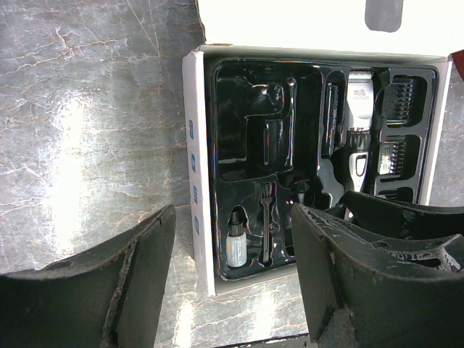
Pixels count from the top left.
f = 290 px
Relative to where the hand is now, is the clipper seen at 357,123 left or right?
Right.
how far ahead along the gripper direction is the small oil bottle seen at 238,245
1.4 inches.
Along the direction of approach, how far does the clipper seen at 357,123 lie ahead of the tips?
5.4 inches.
